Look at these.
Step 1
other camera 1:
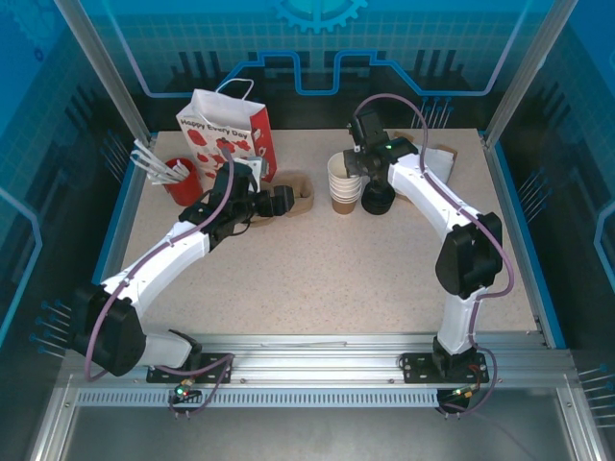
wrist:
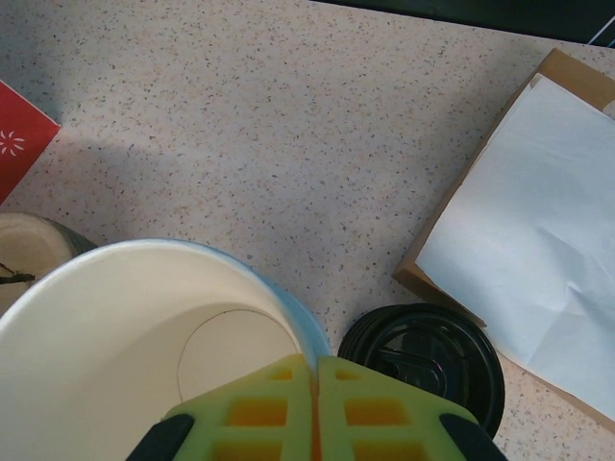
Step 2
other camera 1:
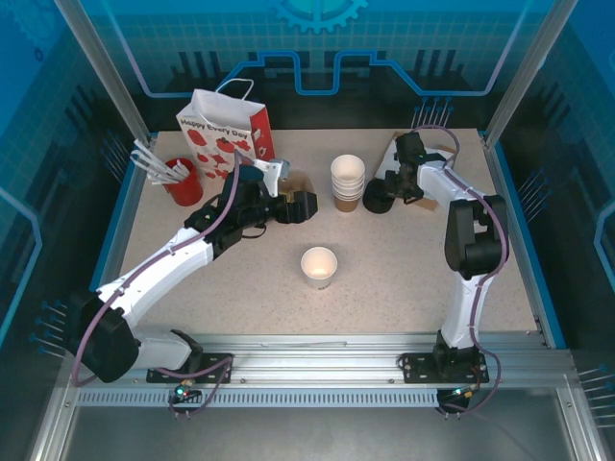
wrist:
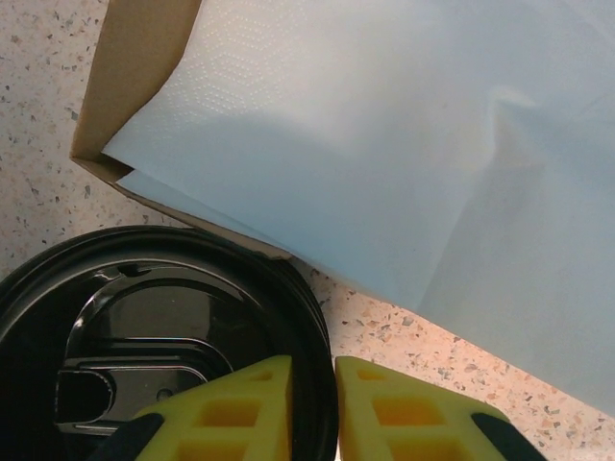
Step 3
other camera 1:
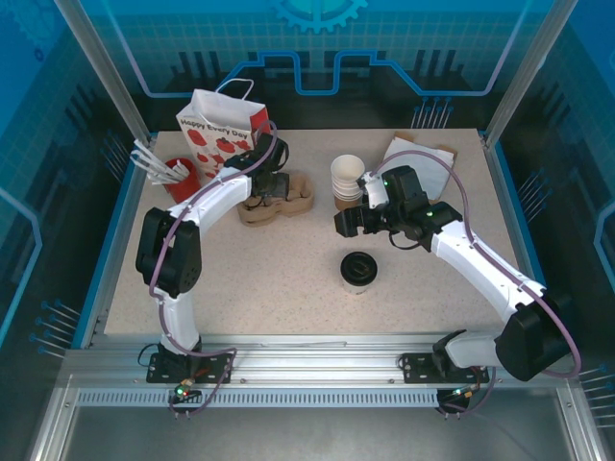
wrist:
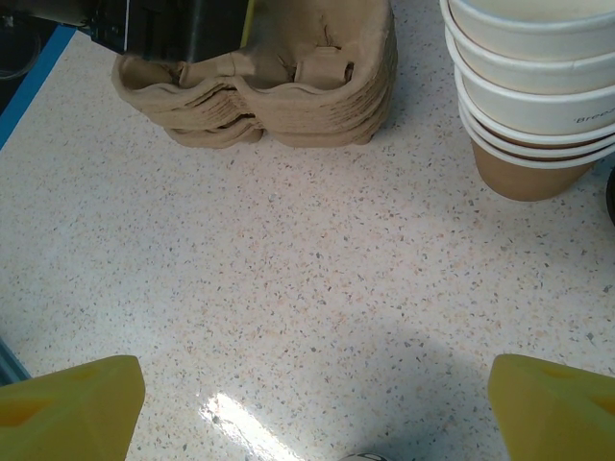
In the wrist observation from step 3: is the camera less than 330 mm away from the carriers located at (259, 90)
yes
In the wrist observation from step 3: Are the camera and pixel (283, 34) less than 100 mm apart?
no
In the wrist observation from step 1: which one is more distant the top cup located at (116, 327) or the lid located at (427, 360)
lid
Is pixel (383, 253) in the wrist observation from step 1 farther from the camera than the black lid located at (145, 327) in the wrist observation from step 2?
yes
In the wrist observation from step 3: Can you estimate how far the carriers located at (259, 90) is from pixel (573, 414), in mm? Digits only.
243
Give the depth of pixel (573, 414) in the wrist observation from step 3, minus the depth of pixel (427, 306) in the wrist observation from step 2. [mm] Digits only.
-40
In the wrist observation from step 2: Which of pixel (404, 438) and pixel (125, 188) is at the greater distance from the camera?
pixel (125, 188)
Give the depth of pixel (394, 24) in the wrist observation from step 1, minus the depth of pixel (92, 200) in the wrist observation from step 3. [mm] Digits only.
-82
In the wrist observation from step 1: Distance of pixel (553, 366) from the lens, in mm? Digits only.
238
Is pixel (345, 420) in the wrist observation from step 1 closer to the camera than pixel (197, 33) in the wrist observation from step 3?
yes
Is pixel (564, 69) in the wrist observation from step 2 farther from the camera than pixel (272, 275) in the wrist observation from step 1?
no
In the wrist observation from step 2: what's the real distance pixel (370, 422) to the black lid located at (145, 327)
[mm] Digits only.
74
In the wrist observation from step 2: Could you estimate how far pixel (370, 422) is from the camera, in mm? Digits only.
60
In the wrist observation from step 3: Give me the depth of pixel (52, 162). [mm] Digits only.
484
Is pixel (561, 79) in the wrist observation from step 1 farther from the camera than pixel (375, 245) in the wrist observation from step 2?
yes
